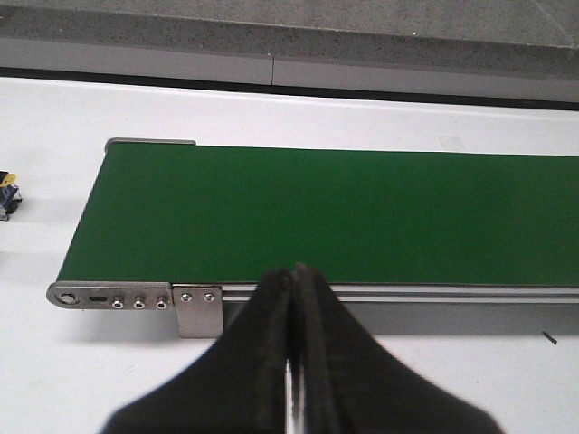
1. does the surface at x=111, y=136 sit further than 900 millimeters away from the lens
No
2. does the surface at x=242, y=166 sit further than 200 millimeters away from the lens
Yes
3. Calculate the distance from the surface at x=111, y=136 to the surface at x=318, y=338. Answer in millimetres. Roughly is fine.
490
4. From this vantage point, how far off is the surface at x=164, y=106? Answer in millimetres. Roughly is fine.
565
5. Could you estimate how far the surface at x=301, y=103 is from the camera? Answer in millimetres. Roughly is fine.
595
